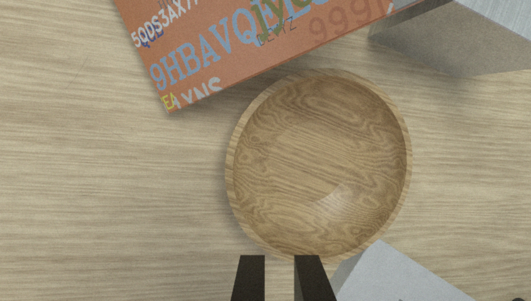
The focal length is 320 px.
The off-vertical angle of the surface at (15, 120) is 90 degrees.
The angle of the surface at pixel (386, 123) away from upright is 25 degrees.
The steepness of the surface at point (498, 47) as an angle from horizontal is 90 degrees.
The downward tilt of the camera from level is 76 degrees.
